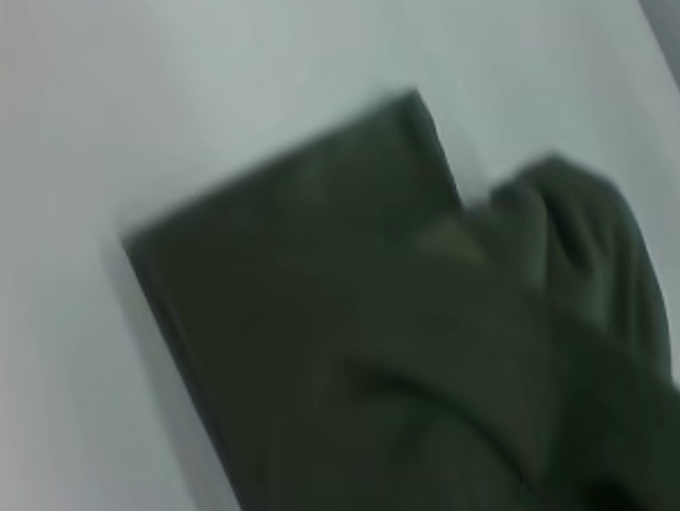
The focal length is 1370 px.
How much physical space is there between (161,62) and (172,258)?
0.268 ft

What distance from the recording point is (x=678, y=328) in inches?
26.27

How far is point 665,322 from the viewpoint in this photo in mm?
616

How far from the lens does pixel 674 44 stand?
2.886 feet

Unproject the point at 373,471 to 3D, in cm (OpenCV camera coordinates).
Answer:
(0.9, 5.9, 37.0)

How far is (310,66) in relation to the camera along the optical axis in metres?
0.489

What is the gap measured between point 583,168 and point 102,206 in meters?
0.294

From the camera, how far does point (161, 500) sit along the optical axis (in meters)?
0.329

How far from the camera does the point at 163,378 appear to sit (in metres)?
0.350

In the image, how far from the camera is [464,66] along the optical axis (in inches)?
23.65

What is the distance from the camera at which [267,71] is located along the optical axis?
18.21 inches

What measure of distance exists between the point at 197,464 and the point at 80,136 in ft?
0.306

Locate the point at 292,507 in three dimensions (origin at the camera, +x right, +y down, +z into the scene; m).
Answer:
(-0.012, 0.065, 0.352)

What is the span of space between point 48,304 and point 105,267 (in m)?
0.026

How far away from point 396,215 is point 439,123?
0.093m

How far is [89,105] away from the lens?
14.88 inches

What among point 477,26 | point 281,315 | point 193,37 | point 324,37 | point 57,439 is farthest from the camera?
point 477,26

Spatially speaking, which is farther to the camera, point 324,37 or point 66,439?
point 324,37

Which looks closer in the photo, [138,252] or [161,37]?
[138,252]

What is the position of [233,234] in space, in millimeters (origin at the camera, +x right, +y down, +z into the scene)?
(-29, -6, 382)

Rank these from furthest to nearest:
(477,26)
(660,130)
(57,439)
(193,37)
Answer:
(660,130), (477,26), (193,37), (57,439)

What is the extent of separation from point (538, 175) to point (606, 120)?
0.521ft

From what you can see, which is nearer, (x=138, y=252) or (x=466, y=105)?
(x=138, y=252)
